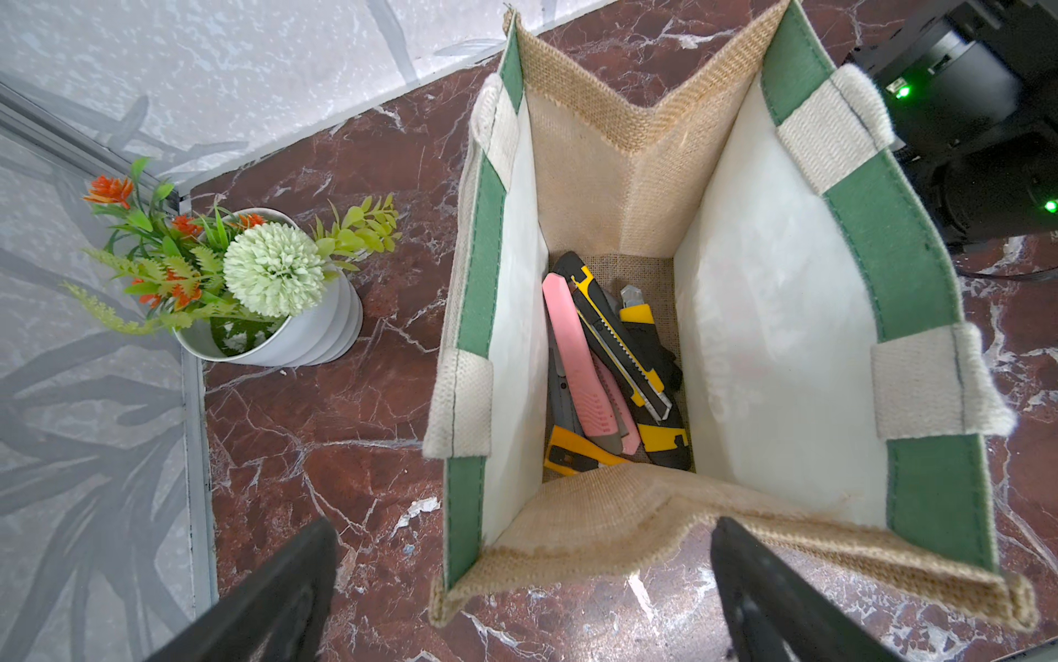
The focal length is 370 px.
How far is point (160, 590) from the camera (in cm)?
38.8
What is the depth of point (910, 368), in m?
0.14
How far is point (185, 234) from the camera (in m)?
0.28
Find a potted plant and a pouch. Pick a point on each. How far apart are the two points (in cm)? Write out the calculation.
Potted plant: pixel (269, 297), depth: about 25.8 cm
Pouch: pixel (916, 275), depth: about 14.9 cm
Gap in the image plane: about 33.6 cm
Depth gap = 25.8 - 14.9 = 10.9 cm
Total distance = sqrt(gap in the image plane^2 + depth gap^2) = sqrt(33.6^2 + 10.9^2) = 35.3 cm
